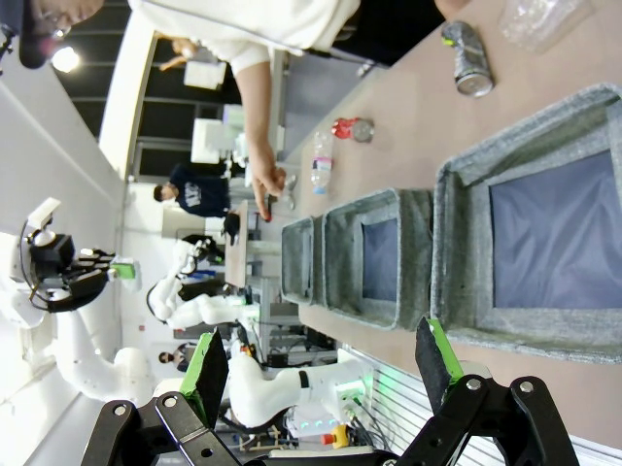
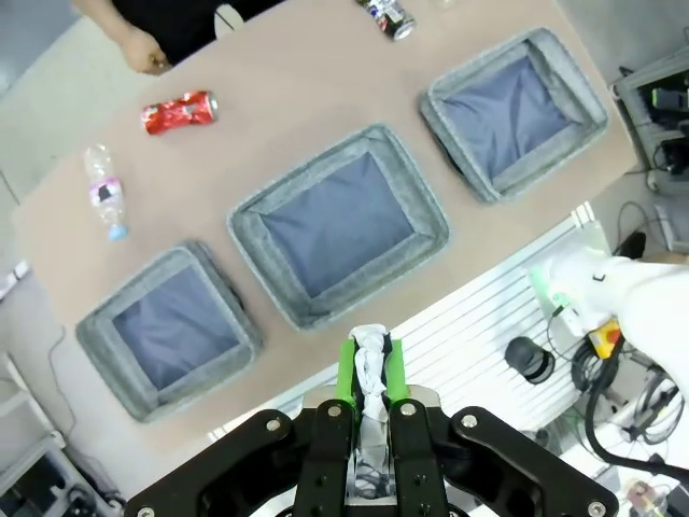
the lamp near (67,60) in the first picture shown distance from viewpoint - 12.4ft
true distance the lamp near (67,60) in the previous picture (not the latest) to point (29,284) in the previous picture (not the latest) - 17.4ft
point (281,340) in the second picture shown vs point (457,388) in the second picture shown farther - point (457,388) in the second picture shown
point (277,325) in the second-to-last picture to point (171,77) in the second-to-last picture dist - 15.1ft
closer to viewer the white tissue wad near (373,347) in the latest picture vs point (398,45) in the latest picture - the white tissue wad near (373,347) in the latest picture
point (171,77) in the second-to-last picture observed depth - 16.3ft
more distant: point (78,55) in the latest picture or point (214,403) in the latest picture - point (78,55) in the latest picture
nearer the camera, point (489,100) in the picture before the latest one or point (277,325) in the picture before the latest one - point (489,100) in the picture before the latest one
